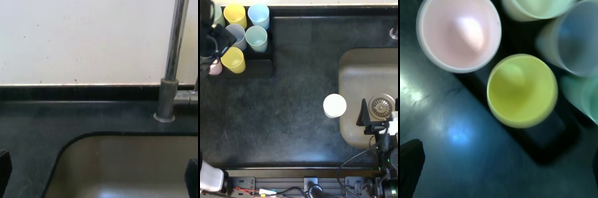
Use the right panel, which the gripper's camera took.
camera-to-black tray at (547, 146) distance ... 30 cm
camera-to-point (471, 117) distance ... 27 cm
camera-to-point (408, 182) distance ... 9 cm
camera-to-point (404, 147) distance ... 9 cm
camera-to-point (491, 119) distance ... 27 cm
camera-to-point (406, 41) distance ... 23 cm
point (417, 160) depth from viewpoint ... 9 cm
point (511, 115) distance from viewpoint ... 19 cm
